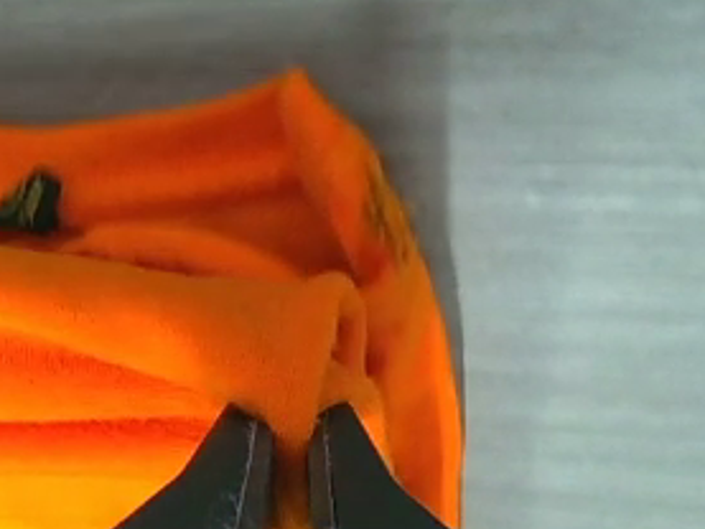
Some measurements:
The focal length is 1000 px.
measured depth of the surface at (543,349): 22.5 cm
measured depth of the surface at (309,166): 20.0 cm
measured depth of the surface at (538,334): 22.4 cm
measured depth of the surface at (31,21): 21.0 cm
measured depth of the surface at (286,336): 13.8 cm
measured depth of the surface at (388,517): 9.3 cm
